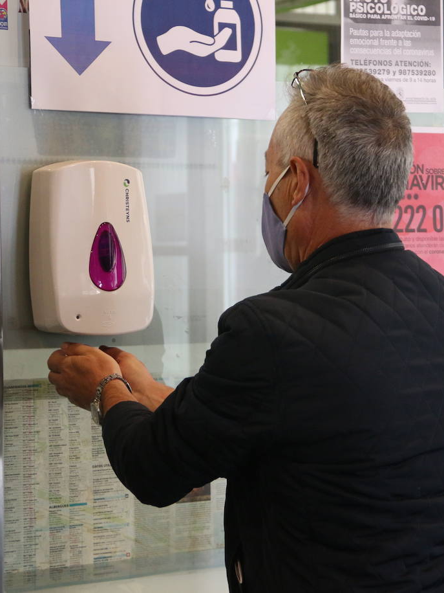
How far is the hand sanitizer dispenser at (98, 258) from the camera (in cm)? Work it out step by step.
Opposite edges: (90, 161), (90, 335)
Physical size: about 32.2 cm
Apparent size = 335 - 161 = 174 px
Focal length: about 890 px
Distance from the camera = focal length * physical size / apparent size = 890 * 32.2 / 174 = 164.7 cm
